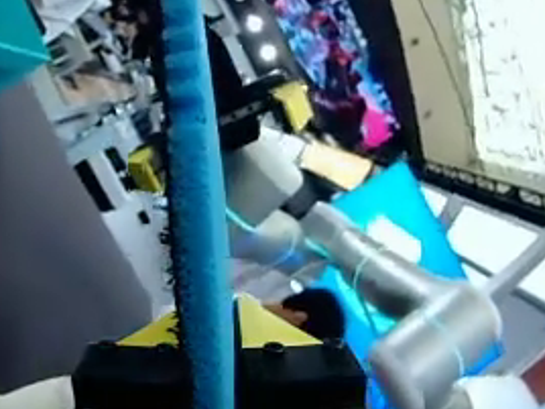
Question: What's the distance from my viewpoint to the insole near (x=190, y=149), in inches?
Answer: 2.5 in from the camera.

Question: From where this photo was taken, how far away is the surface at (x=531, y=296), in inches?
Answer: I'd estimate 111.7 in.

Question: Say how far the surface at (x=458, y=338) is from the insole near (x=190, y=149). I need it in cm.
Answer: They're about 55.4 cm apart.

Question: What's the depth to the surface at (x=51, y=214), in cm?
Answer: About 74.3 cm.

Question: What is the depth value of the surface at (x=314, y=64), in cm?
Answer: 606.7 cm, roughly.

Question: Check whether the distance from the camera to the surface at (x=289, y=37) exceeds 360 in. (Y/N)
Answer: N

